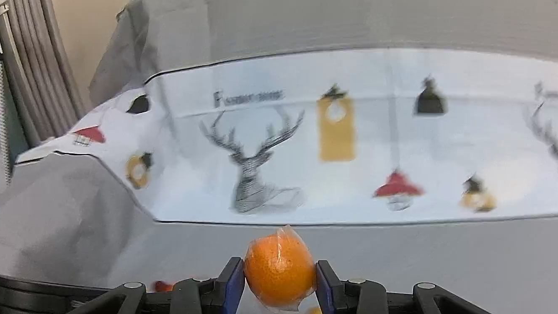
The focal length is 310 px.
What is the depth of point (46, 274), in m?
0.317
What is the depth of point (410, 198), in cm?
47.1
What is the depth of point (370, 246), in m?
0.419
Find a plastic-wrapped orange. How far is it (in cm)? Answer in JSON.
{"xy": [279, 268], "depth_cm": 13.4}
